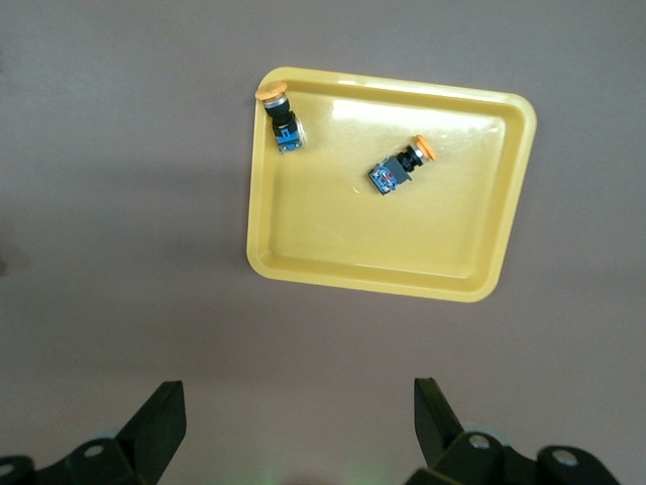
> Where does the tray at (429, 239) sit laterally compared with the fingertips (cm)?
right by 15.4
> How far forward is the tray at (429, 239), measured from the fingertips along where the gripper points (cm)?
36.6
